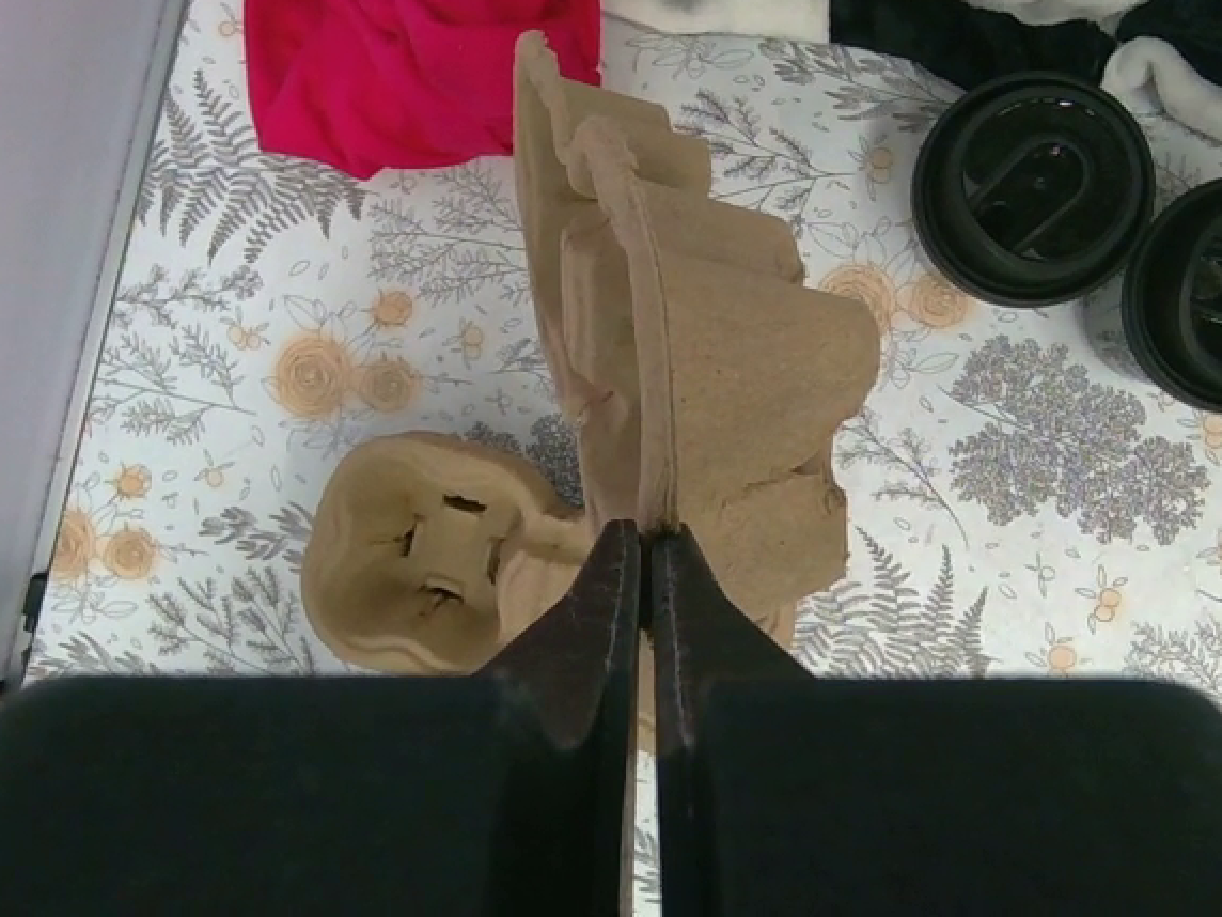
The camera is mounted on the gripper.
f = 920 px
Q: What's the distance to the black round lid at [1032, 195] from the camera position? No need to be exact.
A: Around 34 cm.
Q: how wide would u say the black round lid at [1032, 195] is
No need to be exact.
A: Around 9 cm.
